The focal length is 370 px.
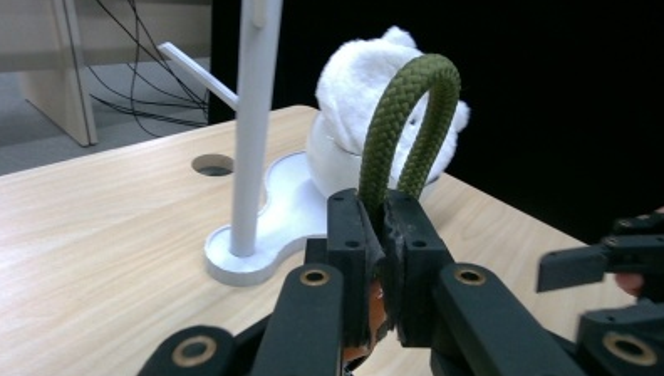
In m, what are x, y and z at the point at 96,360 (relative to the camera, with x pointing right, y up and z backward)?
(-0.141, -0.103, -0.217)

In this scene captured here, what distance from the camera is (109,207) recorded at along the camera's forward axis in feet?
1.083

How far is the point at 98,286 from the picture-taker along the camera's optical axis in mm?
259

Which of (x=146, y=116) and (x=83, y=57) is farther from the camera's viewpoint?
(x=146, y=116)

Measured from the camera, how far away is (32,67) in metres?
1.345

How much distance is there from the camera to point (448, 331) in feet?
0.236

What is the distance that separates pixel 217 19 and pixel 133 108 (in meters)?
0.908

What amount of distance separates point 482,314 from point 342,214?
0.045m

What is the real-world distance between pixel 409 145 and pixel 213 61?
124.3 centimetres

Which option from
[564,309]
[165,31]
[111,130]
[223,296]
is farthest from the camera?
[111,130]

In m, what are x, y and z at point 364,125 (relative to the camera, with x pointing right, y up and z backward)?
(0.027, 0.052, -0.302)

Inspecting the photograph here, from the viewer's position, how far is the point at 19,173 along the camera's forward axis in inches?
13.63

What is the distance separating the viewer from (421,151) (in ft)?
0.396

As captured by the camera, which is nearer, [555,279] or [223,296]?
[555,279]

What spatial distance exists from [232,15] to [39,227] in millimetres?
1197

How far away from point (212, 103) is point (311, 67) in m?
0.445

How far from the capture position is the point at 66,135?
164.1 centimetres

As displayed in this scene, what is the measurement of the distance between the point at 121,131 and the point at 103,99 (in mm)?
359

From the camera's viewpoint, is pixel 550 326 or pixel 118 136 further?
pixel 118 136

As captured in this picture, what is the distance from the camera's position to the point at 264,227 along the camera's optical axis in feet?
1.072

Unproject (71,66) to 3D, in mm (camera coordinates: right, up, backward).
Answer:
(-985, 460, -1396)

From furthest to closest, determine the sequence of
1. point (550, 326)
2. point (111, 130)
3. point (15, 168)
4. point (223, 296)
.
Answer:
point (111, 130) > point (15, 168) > point (550, 326) > point (223, 296)

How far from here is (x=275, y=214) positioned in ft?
1.132
